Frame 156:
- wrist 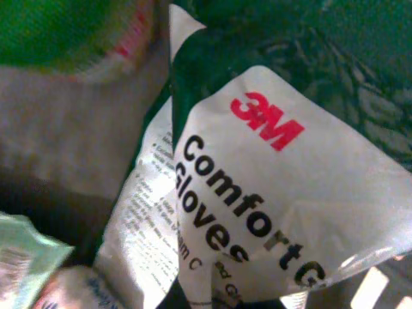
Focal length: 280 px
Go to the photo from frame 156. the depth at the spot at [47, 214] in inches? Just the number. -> 6.5
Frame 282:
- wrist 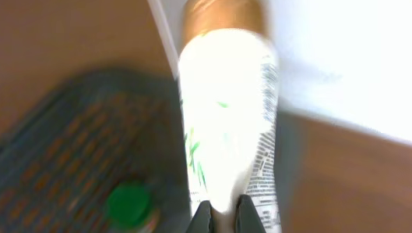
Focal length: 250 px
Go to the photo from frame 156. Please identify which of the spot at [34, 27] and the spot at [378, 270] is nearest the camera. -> spot at [34, 27]
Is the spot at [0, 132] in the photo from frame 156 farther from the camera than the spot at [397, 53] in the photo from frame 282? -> no
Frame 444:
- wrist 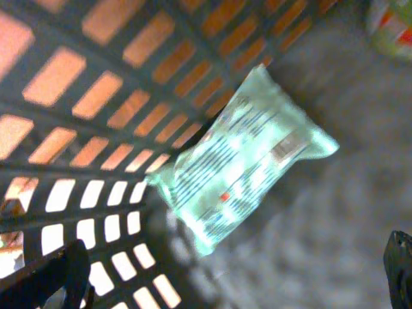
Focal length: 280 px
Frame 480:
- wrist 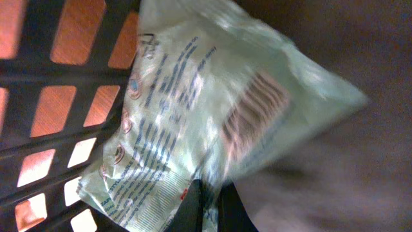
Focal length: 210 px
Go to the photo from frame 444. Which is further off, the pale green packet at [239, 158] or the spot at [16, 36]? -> pale green packet at [239, 158]
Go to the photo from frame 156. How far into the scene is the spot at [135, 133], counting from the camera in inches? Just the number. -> 6.1
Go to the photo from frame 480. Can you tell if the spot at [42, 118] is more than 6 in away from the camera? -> no
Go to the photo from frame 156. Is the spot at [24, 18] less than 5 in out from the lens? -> yes
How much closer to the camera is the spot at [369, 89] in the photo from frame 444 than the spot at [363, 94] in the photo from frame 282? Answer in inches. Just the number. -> 12.5
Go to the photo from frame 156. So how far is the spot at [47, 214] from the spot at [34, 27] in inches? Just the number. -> 4.9
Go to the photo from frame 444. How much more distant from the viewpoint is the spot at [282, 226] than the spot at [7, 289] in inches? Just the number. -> 5.8
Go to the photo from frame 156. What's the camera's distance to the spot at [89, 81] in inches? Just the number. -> 5.3
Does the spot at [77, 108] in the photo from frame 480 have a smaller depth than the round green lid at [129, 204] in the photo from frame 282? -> yes
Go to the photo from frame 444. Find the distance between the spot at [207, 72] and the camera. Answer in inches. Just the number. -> 6.9
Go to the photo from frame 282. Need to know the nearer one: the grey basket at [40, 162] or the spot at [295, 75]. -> grey basket at [40, 162]
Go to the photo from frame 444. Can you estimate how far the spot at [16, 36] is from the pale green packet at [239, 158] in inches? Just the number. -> 5.4
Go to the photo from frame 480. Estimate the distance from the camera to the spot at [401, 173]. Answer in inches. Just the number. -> 3.4
